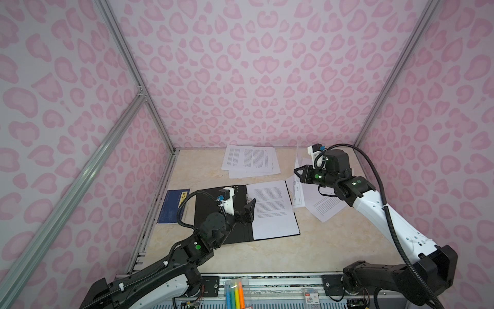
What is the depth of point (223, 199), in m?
0.619
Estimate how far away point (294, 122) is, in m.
1.129
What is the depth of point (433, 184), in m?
0.747
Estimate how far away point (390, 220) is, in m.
0.451
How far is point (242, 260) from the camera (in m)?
0.814
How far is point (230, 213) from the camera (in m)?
0.655
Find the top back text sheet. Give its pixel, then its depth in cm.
(235, 158), 118.0 cm
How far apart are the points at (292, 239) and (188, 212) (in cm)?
51.5
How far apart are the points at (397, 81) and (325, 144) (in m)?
0.493
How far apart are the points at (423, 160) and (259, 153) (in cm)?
78.3
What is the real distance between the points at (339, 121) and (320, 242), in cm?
68.0
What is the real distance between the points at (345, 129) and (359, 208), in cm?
77.0
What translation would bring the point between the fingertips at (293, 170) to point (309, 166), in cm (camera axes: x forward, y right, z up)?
-10.5, 3.3, 1.9
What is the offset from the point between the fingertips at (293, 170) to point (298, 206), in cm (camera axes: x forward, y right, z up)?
-3.6, 0.8, -13.6
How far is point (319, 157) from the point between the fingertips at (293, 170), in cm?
14.3
